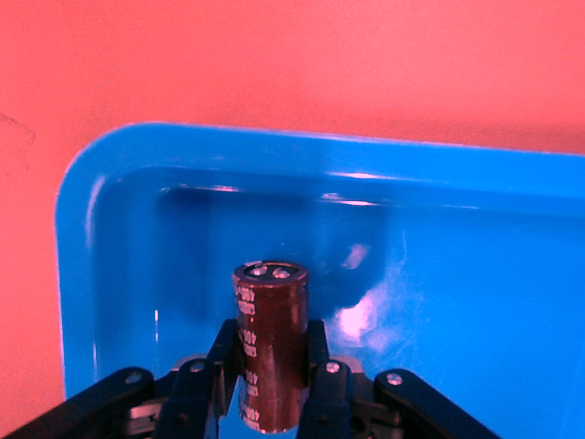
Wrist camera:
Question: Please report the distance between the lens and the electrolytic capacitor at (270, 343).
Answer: 128 millimeters

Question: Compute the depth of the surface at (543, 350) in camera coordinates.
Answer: 163 millimeters

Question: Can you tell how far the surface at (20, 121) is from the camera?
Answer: 143 millimeters

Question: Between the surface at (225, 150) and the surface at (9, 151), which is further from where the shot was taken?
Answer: the surface at (9, 151)

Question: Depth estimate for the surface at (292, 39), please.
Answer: 138 millimeters

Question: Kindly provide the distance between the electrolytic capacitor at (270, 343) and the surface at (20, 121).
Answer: 134 millimeters

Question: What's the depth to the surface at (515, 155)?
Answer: 115 millimeters

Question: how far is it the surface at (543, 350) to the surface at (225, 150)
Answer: 167 millimeters

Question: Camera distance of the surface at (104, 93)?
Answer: 141 millimeters

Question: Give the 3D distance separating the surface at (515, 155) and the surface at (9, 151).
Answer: 193 millimeters

